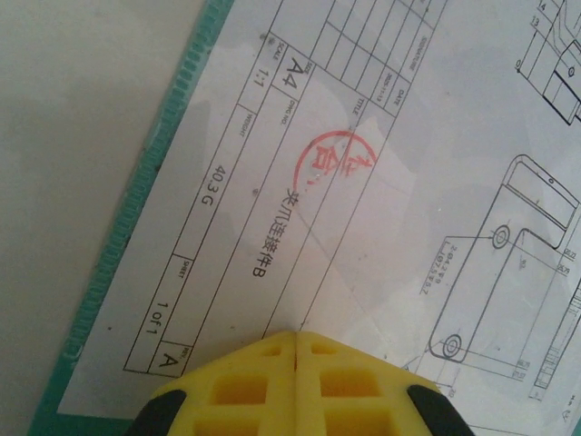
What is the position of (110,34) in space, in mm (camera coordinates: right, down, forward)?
(-32, -32, 63)

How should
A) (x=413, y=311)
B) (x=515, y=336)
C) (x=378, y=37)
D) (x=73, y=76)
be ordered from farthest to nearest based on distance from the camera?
1. (x=515, y=336)
2. (x=413, y=311)
3. (x=378, y=37)
4. (x=73, y=76)

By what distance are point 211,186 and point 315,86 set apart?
32mm

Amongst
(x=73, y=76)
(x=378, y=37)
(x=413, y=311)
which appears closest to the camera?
(x=73, y=76)

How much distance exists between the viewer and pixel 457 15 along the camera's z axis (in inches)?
3.65

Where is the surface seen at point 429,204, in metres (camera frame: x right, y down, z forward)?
(0.039, -0.004, 0.101)

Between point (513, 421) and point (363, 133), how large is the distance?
13.3 cm

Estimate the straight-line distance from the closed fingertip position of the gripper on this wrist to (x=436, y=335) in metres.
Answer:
0.048

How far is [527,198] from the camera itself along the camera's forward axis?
0.388 ft

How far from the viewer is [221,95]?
0.072 m

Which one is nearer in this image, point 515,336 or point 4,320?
point 4,320

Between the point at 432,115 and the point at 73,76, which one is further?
the point at 432,115

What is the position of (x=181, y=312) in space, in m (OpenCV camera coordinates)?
(-0.024, 0.021, 0.077)

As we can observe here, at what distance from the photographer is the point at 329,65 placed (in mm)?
81

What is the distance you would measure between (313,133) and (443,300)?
0.223 ft

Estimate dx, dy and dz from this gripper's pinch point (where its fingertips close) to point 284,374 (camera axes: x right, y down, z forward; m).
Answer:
(-0.003, -0.004, -0.025)

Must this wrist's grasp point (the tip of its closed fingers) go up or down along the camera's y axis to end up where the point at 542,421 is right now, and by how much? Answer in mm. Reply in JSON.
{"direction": "down", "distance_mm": 50}

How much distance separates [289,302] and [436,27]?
0.259ft

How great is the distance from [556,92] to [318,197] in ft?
0.302

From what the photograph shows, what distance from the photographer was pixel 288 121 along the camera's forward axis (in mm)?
79

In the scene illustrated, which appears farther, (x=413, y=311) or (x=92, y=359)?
(x=413, y=311)

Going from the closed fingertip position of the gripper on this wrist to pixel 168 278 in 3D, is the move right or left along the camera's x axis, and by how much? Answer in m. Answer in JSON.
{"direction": "left", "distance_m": 0.027}

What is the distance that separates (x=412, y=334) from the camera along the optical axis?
108 mm

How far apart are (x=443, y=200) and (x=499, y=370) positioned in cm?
7.4

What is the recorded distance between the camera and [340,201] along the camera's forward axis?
89 mm

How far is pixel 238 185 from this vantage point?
3.04 inches

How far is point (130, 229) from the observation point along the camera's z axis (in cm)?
7.0
